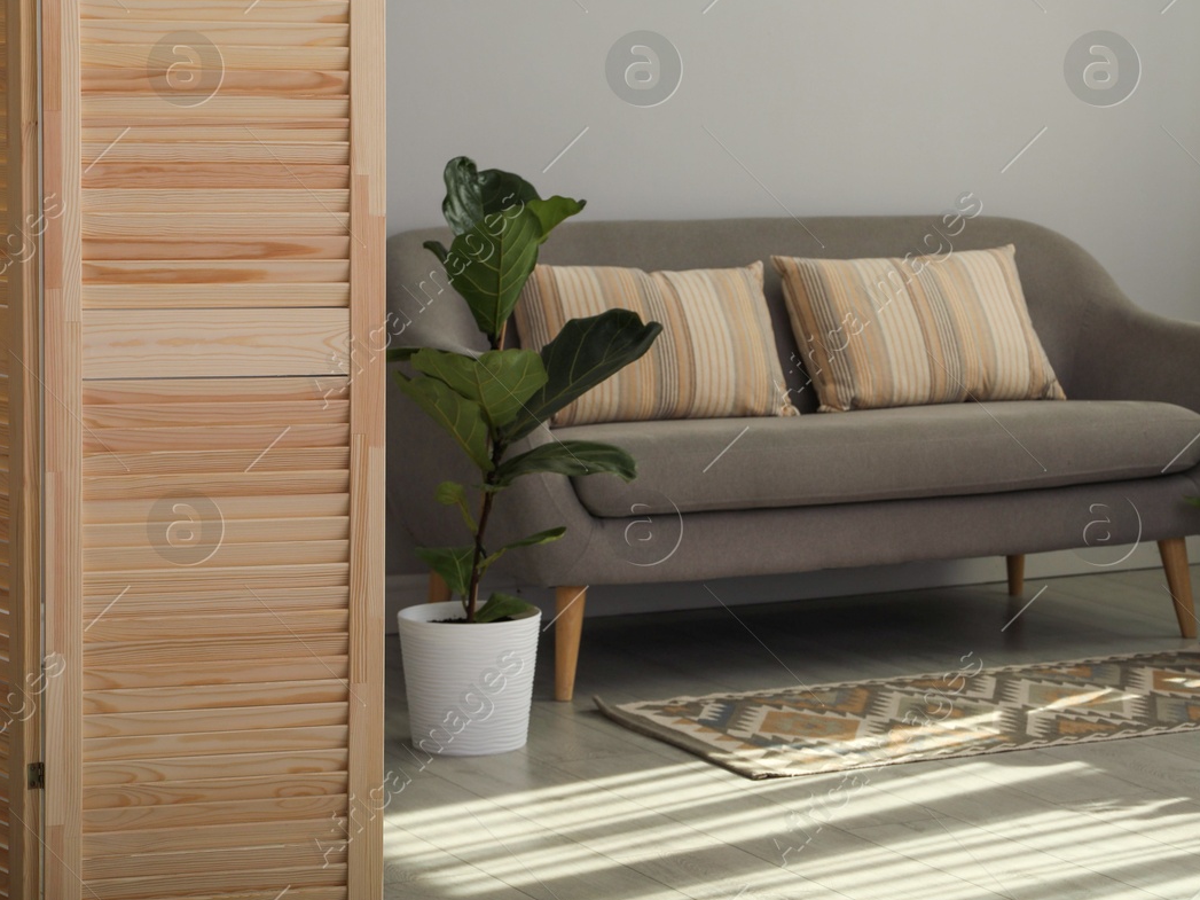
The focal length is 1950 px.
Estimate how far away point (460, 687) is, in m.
3.486
